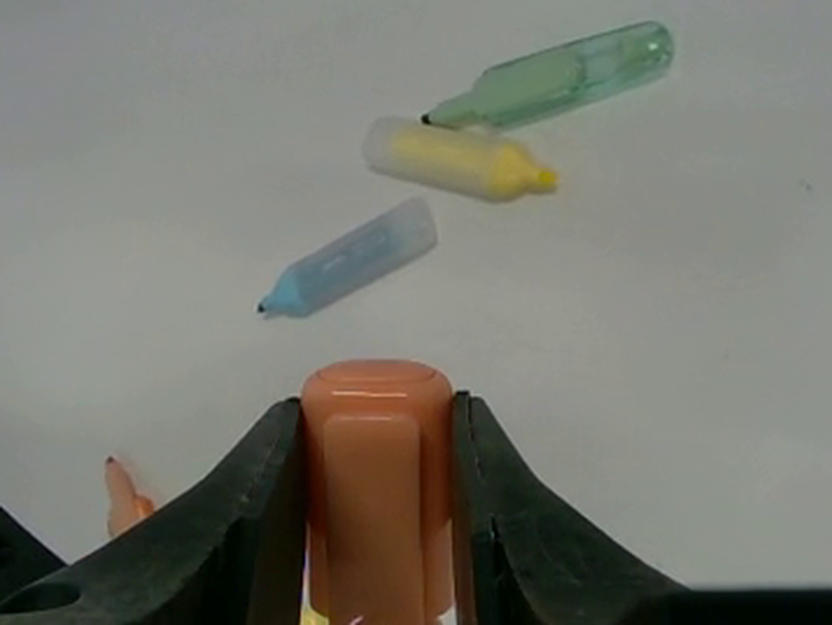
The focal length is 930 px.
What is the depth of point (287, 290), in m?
0.44
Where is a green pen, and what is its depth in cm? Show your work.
Position in the image: (527, 89)
Opposite edges: (426, 123), (672, 41)
Apparent span = sqrt((672 - 426)^2 + (123 - 41)^2) = 259 px
Physical span: about 11.5 cm
Distance from the camera = focal length * physical span / apparent span = 930 * 11.5 / 259 = 41.3 cm
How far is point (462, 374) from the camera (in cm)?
38.7
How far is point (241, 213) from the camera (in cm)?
48.9
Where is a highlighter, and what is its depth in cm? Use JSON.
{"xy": [376, 416], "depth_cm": 13.5}
